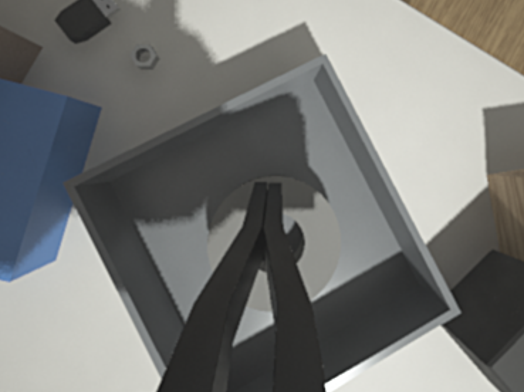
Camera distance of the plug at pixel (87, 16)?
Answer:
about 18.4cm
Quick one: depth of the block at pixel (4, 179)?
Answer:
about 17.0cm
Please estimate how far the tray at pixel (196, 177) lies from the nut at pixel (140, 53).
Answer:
about 8.0cm
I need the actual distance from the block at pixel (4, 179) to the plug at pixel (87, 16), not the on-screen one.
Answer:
about 9.7cm
